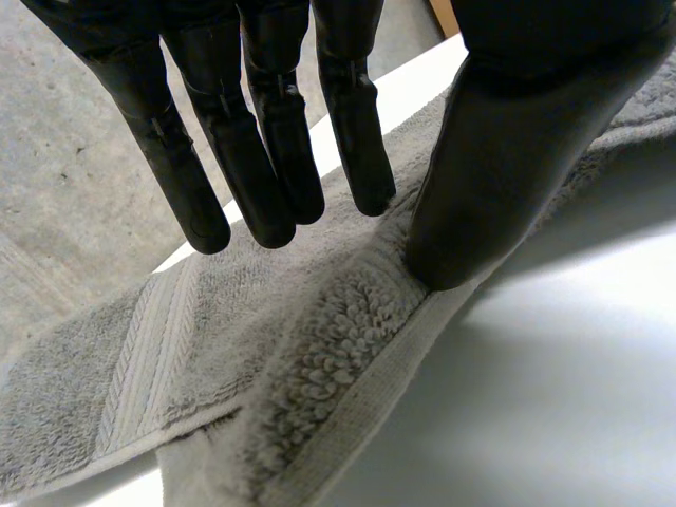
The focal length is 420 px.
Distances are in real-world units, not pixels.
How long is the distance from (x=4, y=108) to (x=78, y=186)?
10.6cm

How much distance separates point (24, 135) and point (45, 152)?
25 millimetres

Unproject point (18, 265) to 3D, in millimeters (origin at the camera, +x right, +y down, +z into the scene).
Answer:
(-347, 9, 444)

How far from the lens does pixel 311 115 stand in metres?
0.80

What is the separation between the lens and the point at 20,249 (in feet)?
1.47

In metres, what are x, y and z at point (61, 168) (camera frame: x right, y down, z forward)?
(-0.329, -0.105, 0.487)

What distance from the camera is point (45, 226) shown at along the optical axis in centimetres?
46.7

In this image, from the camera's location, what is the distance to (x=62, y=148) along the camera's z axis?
19.32 inches

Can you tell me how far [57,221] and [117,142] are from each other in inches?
5.12

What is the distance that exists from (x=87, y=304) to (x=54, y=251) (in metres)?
0.07

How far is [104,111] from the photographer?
53.0 cm

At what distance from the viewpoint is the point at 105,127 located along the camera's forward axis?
0.53m

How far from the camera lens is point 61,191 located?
48.3cm

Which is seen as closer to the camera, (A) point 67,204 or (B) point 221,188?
(A) point 67,204

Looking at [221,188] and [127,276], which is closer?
[127,276]

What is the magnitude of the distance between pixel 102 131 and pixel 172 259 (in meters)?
0.18

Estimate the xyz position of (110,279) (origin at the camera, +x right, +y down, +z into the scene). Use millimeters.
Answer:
(-281, 28, 507)

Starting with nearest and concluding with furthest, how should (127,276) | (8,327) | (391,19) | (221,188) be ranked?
(8,327) → (127,276) → (221,188) → (391,19)

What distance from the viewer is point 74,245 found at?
485mm

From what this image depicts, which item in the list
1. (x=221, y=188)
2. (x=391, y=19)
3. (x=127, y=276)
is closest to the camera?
(x=127, y=276)

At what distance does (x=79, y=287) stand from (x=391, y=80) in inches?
23.59

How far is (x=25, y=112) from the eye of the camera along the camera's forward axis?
1.540 ft
